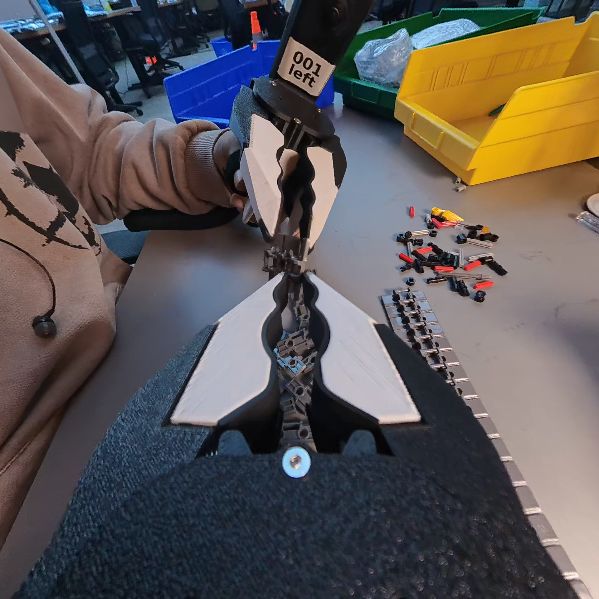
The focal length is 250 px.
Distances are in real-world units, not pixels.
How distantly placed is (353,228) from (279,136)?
0.477 ft

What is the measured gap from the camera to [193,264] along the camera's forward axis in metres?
0.294

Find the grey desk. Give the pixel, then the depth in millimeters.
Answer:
(201, 291), 266 millimeters

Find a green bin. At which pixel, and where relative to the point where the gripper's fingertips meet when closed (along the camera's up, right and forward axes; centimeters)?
(366,94), offset (36.6, 12.4, 31.3)

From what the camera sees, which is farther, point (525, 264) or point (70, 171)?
point (70, 171)

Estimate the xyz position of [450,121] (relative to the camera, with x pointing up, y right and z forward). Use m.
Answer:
(0.305, 0.259, 0.432)

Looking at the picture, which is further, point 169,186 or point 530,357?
point 169,186

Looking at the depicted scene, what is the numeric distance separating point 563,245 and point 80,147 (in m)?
0.532

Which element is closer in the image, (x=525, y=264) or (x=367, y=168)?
(x=525, y=264)

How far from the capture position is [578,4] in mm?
3313

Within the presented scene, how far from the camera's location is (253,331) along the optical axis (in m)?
0.092

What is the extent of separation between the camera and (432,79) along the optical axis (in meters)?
0.384

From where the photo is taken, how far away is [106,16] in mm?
2795

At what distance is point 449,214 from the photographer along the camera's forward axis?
0.918 ft

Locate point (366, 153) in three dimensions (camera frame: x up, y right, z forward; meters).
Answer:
(0.236, 0.109, 0.408)

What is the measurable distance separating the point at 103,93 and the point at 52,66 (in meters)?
0.496

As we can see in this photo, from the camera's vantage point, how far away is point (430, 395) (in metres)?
0.069

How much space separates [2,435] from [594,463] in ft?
1.221

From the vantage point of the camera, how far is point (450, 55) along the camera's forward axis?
1.207 feet

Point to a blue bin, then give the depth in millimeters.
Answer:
(207, 84), 503 millimeters
